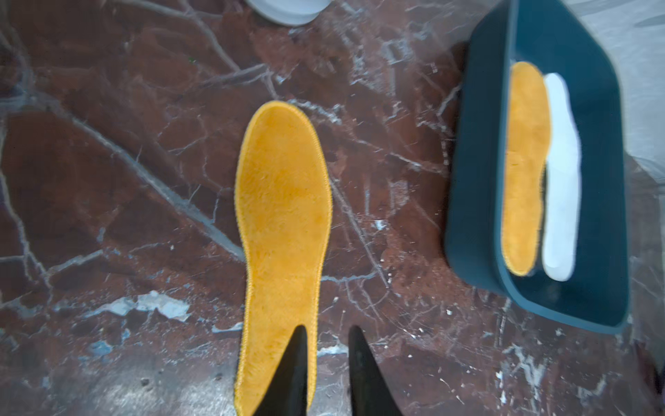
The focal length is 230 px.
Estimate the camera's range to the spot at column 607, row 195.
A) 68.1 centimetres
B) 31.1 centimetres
B)

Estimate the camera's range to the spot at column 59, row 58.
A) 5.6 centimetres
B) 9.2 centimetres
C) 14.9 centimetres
C)

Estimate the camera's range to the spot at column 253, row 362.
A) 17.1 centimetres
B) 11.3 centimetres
A)

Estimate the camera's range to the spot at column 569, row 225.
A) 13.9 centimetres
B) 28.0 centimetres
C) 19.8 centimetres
B)

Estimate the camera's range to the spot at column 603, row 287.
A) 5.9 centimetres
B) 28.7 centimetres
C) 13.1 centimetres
B)

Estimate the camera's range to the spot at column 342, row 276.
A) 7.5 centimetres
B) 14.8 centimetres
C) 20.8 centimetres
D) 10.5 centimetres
C)

